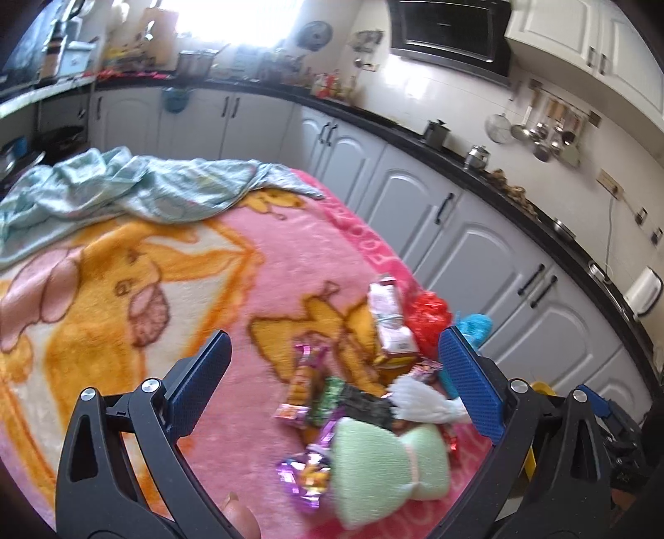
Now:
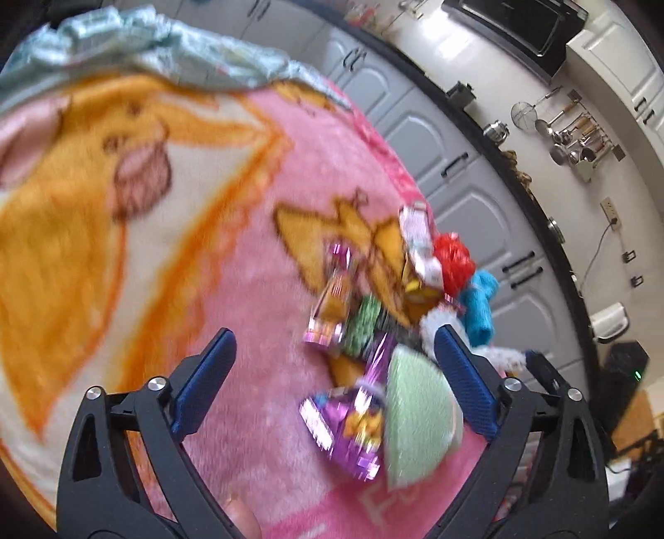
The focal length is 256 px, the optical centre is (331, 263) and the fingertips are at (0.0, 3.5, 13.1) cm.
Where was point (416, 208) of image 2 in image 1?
[384, 283]
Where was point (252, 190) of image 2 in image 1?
[230, 309]
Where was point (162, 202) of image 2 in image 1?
[164, 331]
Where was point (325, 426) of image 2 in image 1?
[289, 479]
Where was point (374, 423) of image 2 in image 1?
[321, 476]
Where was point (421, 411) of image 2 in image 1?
[362, 466]
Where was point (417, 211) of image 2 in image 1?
[385, 285]
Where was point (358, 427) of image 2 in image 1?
[307, 478]
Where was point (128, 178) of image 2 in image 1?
[138, 315]
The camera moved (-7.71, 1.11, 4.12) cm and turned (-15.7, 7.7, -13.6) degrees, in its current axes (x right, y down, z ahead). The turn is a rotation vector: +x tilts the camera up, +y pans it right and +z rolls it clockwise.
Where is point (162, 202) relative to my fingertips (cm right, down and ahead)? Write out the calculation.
Match in image 1: (164, 331)
Lens distortion: too large to triangulate
Estimated depth ≈ 14.2 cm
Right of the camera ≈ -11.5 cm
Down from the camera ≈ -4.1 cm
Offset = (right, down, depth) - fingertips = (-11.5, -4.1, 14.2) - (0.0, 3.5, 13.1) = (-11.5, -7.6, 1.1) cm
Between the fingers? no
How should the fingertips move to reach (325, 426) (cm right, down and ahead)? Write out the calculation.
Match in image 1: (289, 479)
Lens distortion: too large to triangulate
Estimated depth ≈ 11.8 cm
Right of the camera ≈ -0.3 cm
Down from the camera ≈ 8.8 cm
Offset = (right, down, depth) - fingertips = (-0.3, 8.8, 11.8) - (0.0, 3.5, 13.1) = (-0.3, 5.3, -1.3) cm
Between the fingers? no
